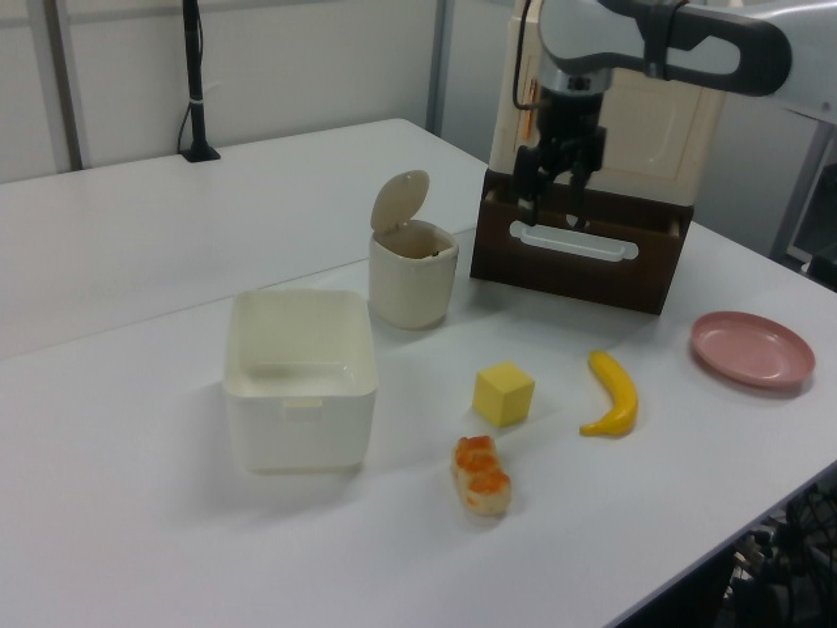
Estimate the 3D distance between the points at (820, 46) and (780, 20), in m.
0.04
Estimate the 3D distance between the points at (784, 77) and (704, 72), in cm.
6.4
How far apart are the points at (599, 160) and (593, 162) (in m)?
0.009
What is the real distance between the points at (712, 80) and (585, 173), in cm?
34.6
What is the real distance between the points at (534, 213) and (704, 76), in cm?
33.3
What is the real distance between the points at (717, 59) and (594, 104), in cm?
26.1
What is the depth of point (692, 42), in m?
0.68
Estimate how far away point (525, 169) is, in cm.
94.6
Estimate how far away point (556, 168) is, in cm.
96.4
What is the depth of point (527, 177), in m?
0.95
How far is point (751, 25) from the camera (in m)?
0.65
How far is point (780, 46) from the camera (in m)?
0.64
